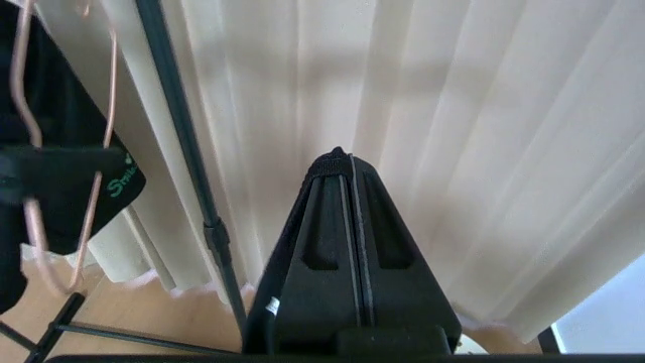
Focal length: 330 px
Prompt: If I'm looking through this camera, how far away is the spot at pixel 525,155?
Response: 60.2cm.

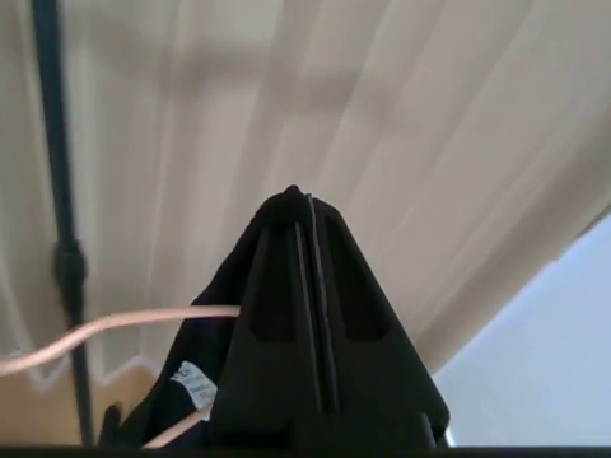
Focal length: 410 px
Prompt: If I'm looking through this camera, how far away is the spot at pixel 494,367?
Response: 102.0cm.

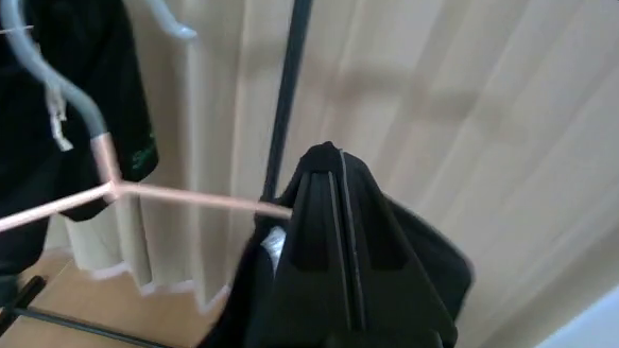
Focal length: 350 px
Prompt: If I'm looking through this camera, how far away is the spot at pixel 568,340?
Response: 95.2cm.

